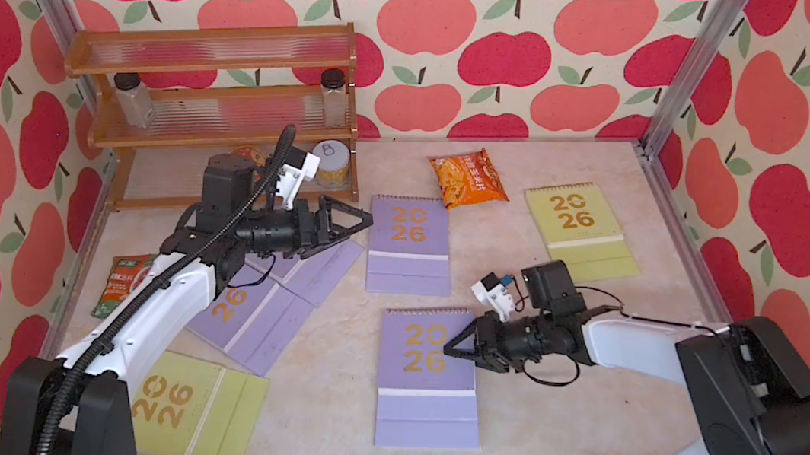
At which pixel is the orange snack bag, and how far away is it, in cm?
(466, 179), 110.7 cm
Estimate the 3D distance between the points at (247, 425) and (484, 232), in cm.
55.5
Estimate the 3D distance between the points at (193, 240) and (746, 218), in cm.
92.2
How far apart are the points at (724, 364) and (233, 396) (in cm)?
66.8
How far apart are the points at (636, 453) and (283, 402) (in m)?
0.536
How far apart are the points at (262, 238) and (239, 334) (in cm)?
30.2
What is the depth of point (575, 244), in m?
1.053
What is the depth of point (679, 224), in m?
1.147
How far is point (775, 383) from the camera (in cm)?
51.1
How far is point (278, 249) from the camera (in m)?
0.722
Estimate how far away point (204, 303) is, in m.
0.602
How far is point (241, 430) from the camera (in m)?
0.849
